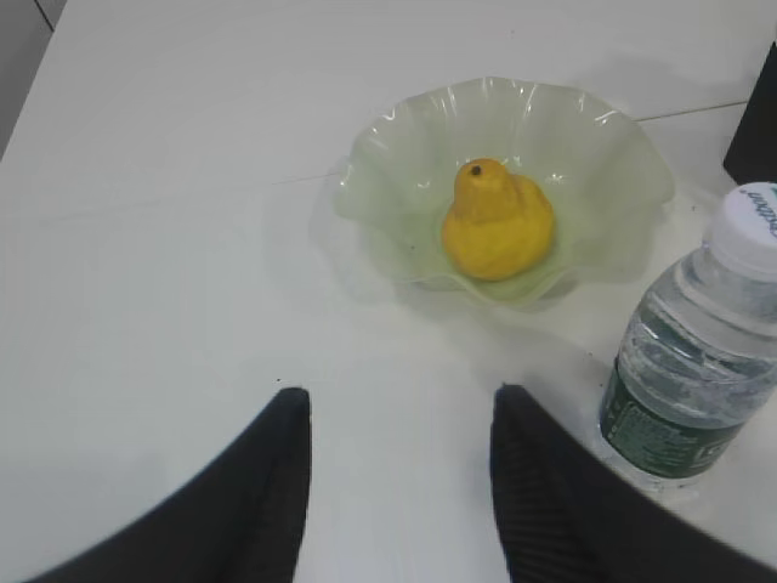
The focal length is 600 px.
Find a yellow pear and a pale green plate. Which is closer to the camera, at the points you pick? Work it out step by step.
Yellow pear: at (498, 227), depth ≈ 36.9 cm
Pale green plate: at (595, 163), depth ≈ 43.8 cm
Depths: 36.9 < 43.8
Closer to the camera: yellow pear
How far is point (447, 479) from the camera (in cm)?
32.7
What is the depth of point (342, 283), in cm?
42.3
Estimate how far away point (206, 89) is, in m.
0.601
